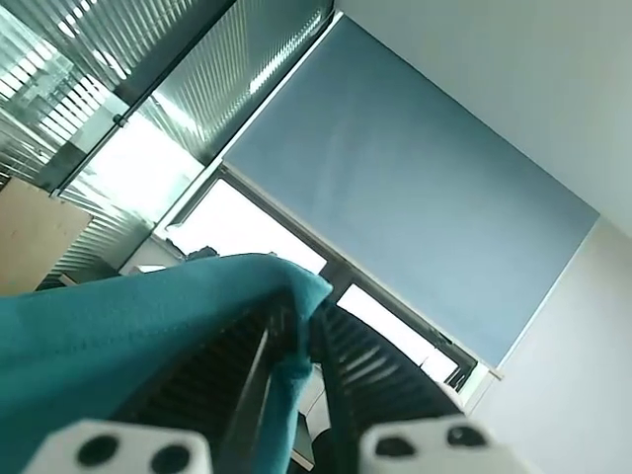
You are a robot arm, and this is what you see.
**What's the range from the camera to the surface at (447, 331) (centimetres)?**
291.8 centimetres

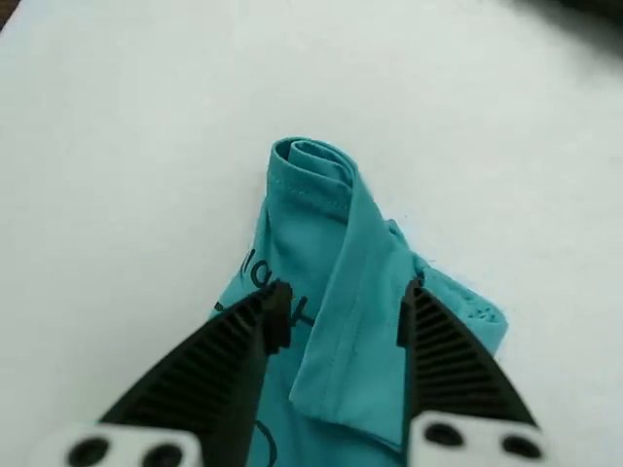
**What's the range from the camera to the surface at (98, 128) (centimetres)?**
26.6 centimetres

